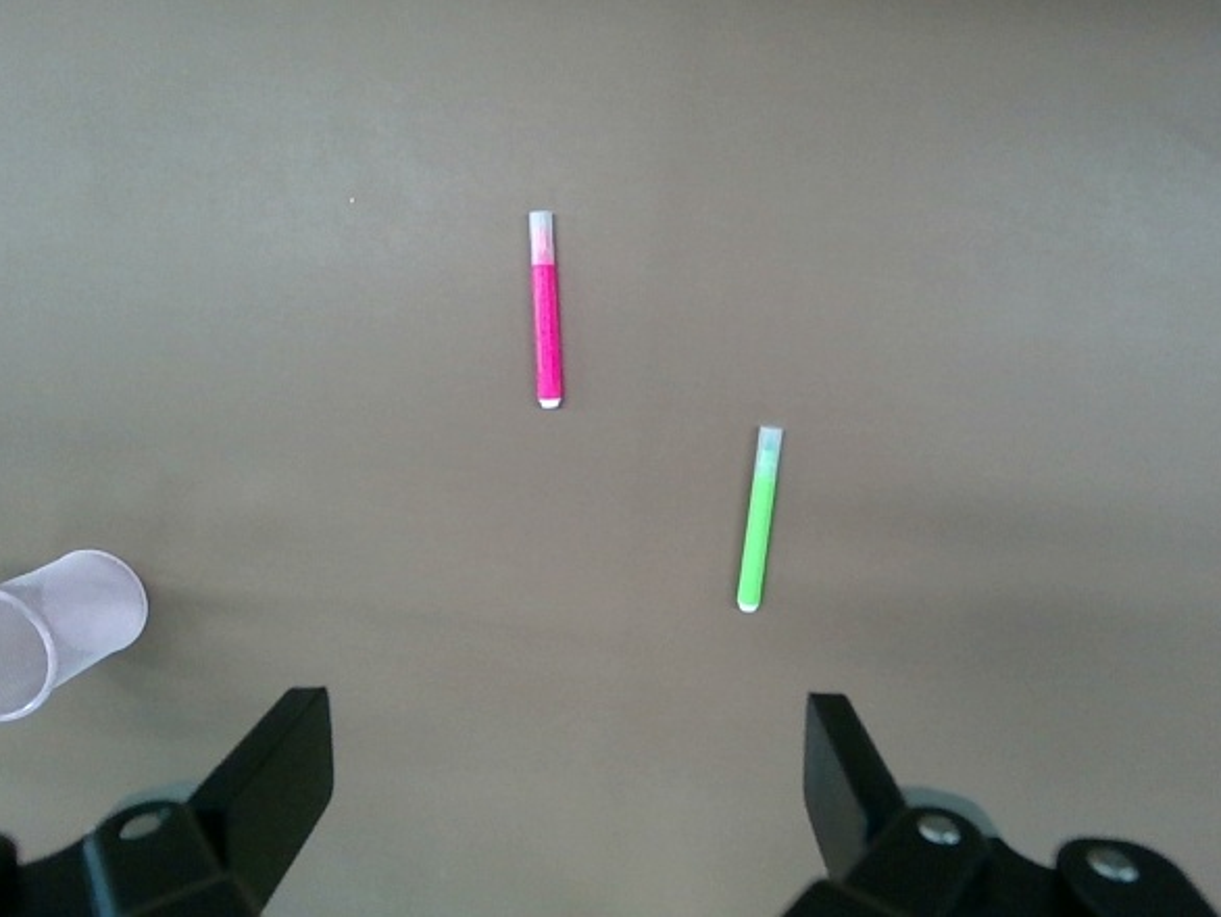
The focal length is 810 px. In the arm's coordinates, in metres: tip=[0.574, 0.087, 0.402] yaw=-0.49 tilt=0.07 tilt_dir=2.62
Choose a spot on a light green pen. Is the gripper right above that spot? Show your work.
Light green pen: at (771, 436)
Where the gripper would land: (650, 439)
Error right in the image ≈ 0.084 m
Error up in the image ≈ 0.003 m
Image right, in the arm's axes = (cos(yaw), sin(yaw)) = (cos(-0.49), sin(-0.49)) = (0.882, -0.471)
Image up, in the arm's axes = (-sin(yaw), cos(yaw)) = (0.471, 0.882)
Move = error right * image right + error up * image up = 0.084 * (0.882, -0.471) + 0.003 * (0.471, 0.882) = (0.076, -0.037) m
Goal = tip + move = (0.574, 0.087) + (0.076, -0.037) = (0.650, 0.050) m
Distance to move = sqrt(0.076^2 + (-0.037)^2) = 0.085 m
Lined up (within 0.02 m)? 0.085 >= 0.02, so no
